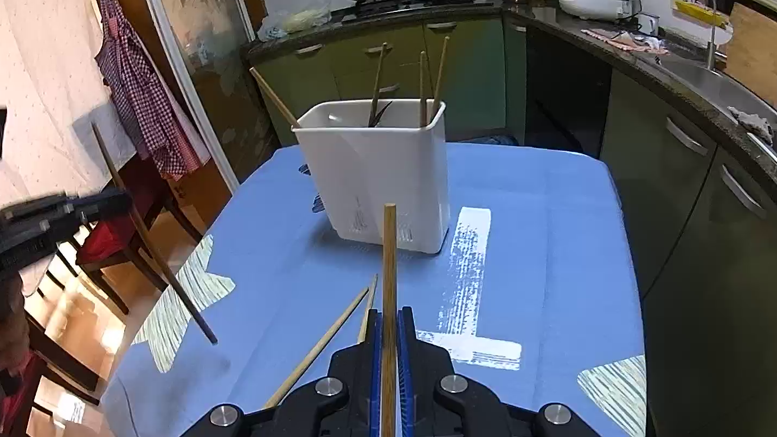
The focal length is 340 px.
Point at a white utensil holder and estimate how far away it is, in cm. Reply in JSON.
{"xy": [380, 175], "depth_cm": 30.8}
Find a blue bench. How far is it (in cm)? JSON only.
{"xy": [549, 262], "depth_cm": 33.1}
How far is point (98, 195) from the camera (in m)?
0.162
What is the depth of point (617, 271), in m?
0.300
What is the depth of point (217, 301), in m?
0.380
